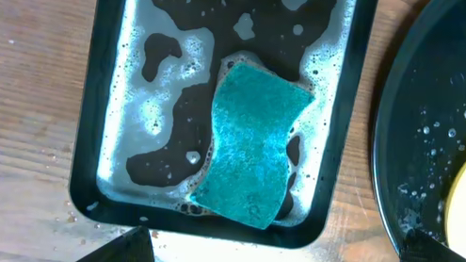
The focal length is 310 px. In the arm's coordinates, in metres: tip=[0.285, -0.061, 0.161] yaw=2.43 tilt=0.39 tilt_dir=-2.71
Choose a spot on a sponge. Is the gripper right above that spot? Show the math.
Sponge: pixel (254, 145)
Going straight down, the gripper lands at: (245, 161)
Error right in the image ≈ 0.007 m
Error up in the image ≈ 0.012 m
Image right, in the arm's axes = (cos(yaw), sin(yaw)) = (cos(2.43), sin(2.43)) = (-0.757, 0.653)
Image up, in the arm's axes = (-sin(yaw), cos(yaw)) = (-0.653, -0.757)
Move = error right · image right + error up · image up = 0.007 · (-0.757, 0.653) + 0.012 · (-0.653, -0.757) = (-0.013, -0.005) m
Target = tip + move = (0.285, -0.061) + (-0.013, -0.005) = (0.272, -0.066) m
Distance to move = √((-0.013)² + (-0.005)²) = 0.014 m
Lined up (within 0.02 m)? 0.014 < 0.02, so yes
